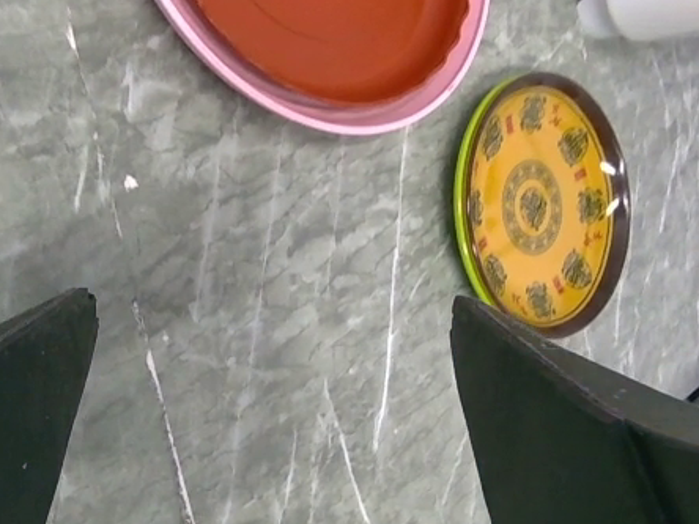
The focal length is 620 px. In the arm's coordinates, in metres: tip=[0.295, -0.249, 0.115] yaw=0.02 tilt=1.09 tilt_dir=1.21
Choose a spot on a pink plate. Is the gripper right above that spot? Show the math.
Pink plate: pixel (370, 118)
Spot straight below the gripper: (125, 298)
Offset right in the picture ≈ 0.096 m
Offset up in the picture ≈ 0.078 m
Picture right, in the arm's axes = (cos(yaw), sin(yaw)) = (cos(0.02), sin(0.02)) = (1.000, 0.020)
Picture up, in the arm's axes = (-sin(yaw), cos(yaw)) = (-0.020, 1.000)
Move = offset right · picture right + offset up · picture up = 0.096 · (1.000, 0.020) + 0.078 · (-0.020, 1.000) = (0.094, 0.080) m
Target = tip + move = (0.295, -0.249) + (0.094, 0.080) = (0.389, -0.169) m
Length of the move = √(0.094² + 0.080²) = 0.123 m
Lined up (within 0.02 m)? 0.123 ≥ 0.02, so no
